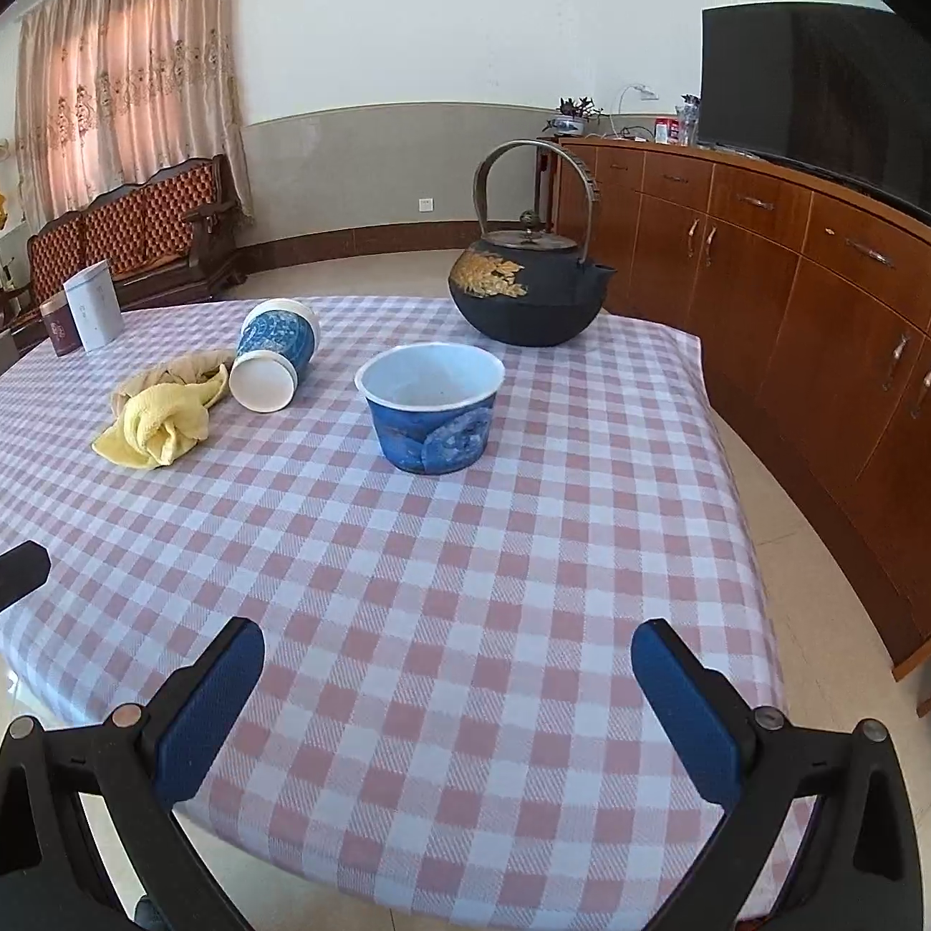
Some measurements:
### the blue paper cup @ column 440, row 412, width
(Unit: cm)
6.6 cm

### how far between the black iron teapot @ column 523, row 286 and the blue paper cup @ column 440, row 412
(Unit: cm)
Around 17.5 cm.

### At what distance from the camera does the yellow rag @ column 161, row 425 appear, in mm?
It's 242 mm away.

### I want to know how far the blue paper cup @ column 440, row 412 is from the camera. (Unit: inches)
I'd estimate 8.7 in.

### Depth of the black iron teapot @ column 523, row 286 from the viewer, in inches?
The black iron teapot @ column 523, row 286 sits about 12.7 in away.

